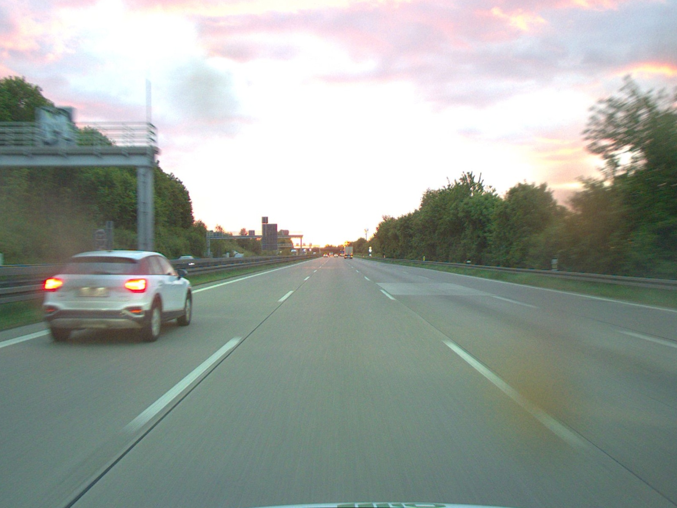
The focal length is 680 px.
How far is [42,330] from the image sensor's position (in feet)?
28.2

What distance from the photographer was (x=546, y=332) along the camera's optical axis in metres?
13.4

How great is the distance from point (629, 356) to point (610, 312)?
8.27 meters

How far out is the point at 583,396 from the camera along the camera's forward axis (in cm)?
726

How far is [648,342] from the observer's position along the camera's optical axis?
470 inches

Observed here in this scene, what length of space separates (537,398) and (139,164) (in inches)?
1022

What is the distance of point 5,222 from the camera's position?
240ft

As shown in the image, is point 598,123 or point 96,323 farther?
point 598,123

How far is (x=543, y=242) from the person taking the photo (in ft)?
153

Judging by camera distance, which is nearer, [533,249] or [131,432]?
[131,432]

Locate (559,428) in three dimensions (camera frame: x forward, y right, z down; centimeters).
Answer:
(598, 195, 146)

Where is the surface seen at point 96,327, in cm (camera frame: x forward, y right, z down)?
(887, -311, 90)

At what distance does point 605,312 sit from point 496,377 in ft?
36.0

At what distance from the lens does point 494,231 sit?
6383cm

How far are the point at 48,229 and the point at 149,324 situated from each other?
238 ft

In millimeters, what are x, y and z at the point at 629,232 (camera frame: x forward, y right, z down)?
(32840, 14152, -1004)

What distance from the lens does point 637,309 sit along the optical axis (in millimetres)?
18345

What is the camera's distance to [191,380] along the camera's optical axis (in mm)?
8172

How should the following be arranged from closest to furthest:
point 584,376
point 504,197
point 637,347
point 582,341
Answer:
1. point 584,376
2. point 637,347
3. point 582,341
4. point 504,197

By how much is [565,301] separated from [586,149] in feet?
37.6

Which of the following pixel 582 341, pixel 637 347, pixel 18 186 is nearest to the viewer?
pixel 637 347

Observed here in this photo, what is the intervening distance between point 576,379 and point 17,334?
6.93 metres

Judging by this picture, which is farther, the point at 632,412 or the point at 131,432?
the point at 632,412
